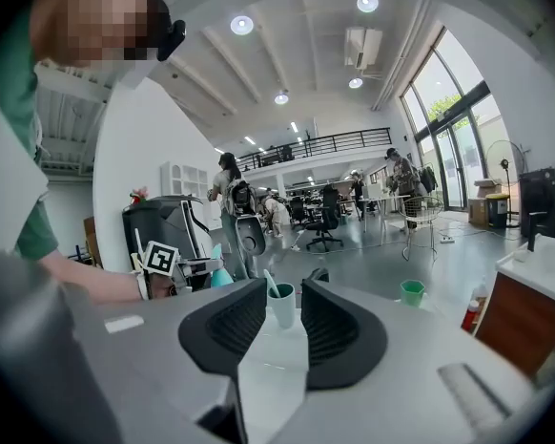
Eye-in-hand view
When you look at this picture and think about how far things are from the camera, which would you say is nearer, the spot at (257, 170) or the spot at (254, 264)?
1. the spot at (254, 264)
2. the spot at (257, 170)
1
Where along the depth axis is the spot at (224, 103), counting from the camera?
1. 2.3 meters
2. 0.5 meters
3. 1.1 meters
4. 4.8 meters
4
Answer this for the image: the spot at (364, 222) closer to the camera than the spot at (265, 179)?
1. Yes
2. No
1
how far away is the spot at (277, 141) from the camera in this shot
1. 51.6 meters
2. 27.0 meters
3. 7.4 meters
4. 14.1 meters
3
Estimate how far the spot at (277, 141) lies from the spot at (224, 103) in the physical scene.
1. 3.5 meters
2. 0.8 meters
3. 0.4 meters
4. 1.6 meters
1
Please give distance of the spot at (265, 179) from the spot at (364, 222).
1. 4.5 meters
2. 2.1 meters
1
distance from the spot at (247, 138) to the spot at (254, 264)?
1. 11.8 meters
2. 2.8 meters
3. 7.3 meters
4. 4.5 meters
3
